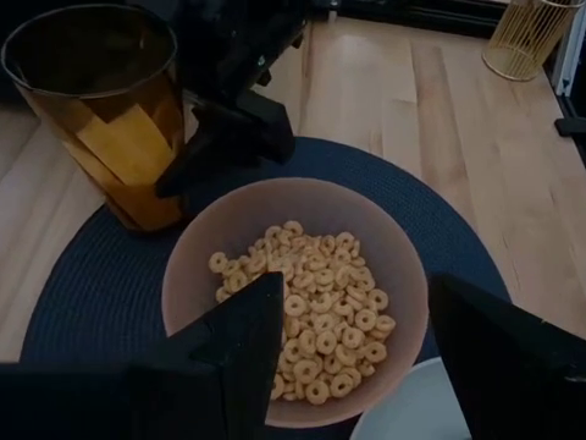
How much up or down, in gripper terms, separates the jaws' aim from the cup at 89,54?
Estimate: 2.8 inches up.
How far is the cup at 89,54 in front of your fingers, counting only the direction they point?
Around 7.0 inches forward.
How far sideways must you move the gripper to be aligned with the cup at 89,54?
About 6.5 inches left.
